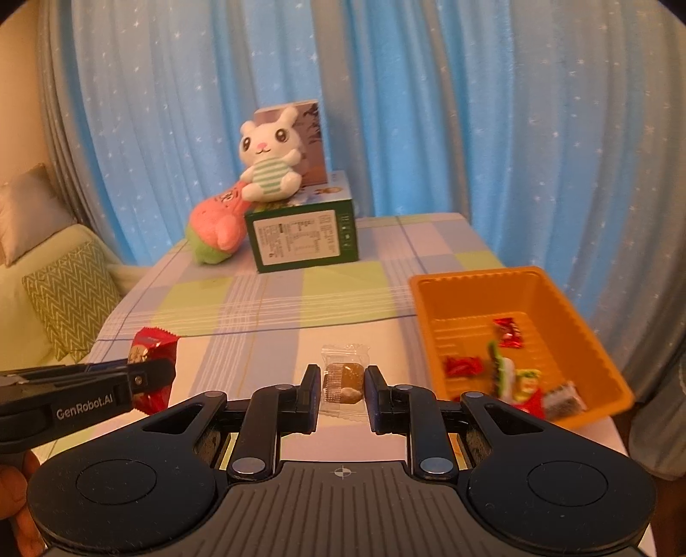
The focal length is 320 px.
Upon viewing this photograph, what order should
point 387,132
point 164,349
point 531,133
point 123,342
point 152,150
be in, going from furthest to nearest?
point 152,150, point 387,132, point 531,133, point 123,342, point 164,349

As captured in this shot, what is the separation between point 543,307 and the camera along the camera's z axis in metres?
0.396

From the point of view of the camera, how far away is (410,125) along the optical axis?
771mm

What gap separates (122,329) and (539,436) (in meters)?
0.667

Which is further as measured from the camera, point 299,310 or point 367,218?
point 367,218

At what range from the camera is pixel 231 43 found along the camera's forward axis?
69.2 cm

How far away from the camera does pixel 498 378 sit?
1.066 feet

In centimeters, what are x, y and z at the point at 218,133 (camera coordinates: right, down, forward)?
(-37.8, -50.1, 84.7)

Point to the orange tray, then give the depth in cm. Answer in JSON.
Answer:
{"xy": [454, 296], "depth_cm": 44.3}

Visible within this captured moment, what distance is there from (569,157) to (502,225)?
29.8 cm

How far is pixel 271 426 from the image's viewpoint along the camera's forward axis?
73 mm

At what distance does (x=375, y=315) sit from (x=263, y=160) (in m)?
0.348

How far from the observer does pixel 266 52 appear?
680 mm

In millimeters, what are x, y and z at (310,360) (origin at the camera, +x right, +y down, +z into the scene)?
(-42, 86, 427)

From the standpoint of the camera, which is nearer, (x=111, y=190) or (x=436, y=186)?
(x=436, y=186)

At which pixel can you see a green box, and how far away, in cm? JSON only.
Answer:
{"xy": [304, 236], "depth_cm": 59.1}

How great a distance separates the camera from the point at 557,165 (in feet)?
2.106

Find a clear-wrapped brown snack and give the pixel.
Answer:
(343, 379)

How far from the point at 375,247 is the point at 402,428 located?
0.593 m

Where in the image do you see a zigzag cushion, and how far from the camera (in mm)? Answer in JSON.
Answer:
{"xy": [70, 296], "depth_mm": 937}

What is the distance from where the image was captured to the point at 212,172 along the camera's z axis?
922mm

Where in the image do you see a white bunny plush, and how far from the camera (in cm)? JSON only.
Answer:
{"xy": [268, 165], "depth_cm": 55.2}
